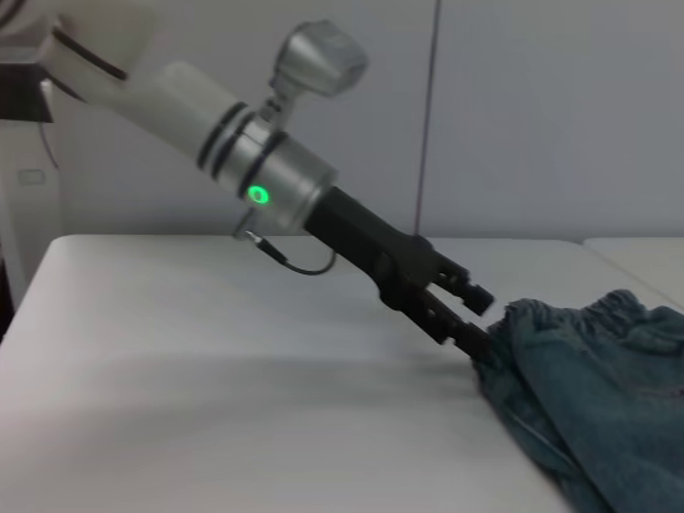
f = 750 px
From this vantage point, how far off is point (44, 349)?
55.8 cm
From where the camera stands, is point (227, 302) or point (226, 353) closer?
point (226, 353)
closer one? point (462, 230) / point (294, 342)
point (294, 342)
